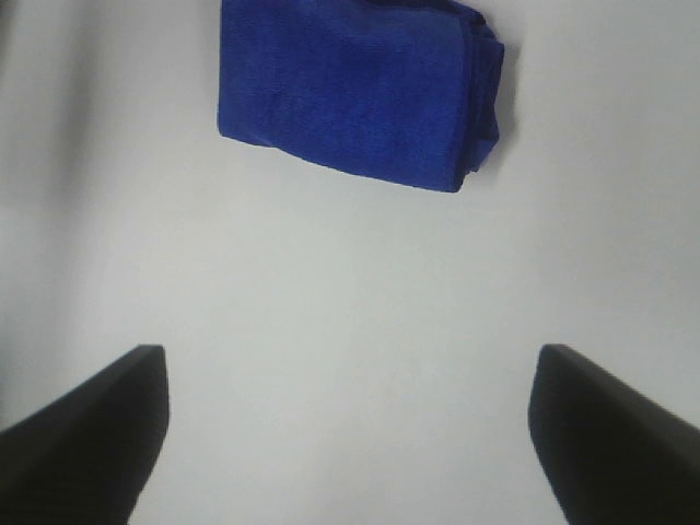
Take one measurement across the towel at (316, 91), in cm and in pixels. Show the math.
Real span ≈ 15.3 cm
Edges: (220, 88), (494, 97)
Span in the image = √((494 − 220)² + (97 − 88)²) = 274 px
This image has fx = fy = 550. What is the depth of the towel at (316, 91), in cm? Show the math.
Depth = focal length × real span / span in the image = 550 × 15.3 / 274 = 30.7 cm
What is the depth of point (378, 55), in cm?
27.6
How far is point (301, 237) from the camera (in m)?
0.367
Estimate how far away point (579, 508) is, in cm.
10.1
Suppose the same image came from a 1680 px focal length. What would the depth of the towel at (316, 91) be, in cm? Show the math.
Depth = focal length × real span / span in the image = 1680 × 15.3 / 274 = 93.8 cm
